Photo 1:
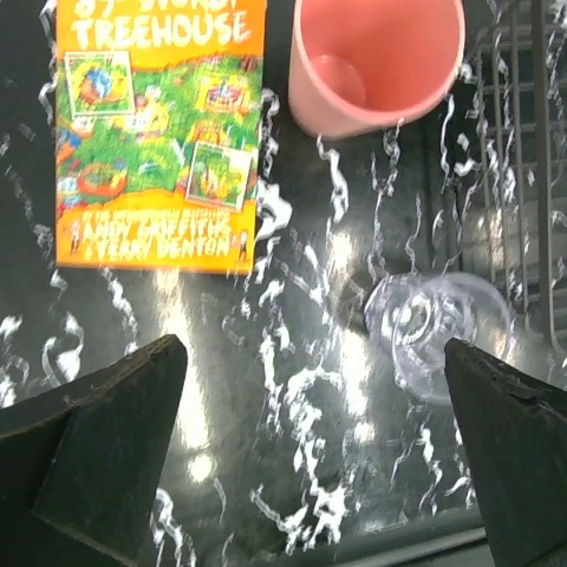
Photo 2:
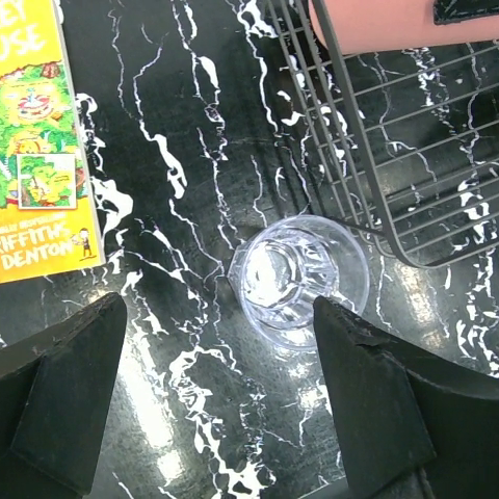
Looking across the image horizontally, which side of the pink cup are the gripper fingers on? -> left
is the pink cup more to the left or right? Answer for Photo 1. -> right
